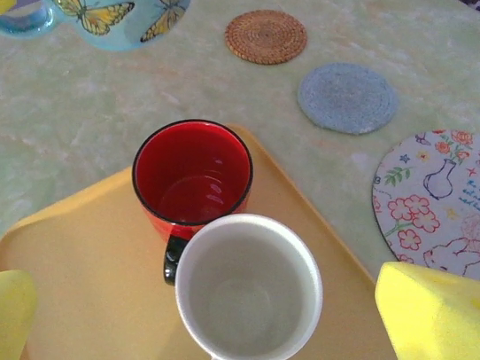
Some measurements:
To grab the floral disc from the side while staying clear of the matt white cup near (x=248, y=288), approach from its left or right side, camera's view?
right
Which side of the matt white cup near (x=248, y=288) is the inner side, facing the floral disc, in the image, left or right?
right
